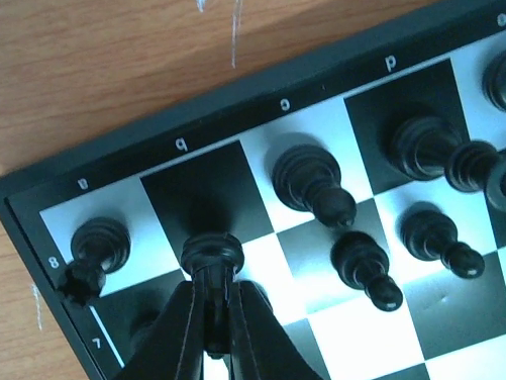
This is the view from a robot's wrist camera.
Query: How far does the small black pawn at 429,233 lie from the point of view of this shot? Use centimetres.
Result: Roughly 11.4 cm.
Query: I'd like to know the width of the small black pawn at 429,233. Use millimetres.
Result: Roughly 12 mm.
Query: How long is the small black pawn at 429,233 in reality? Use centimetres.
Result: Roughly 2.4 cm.
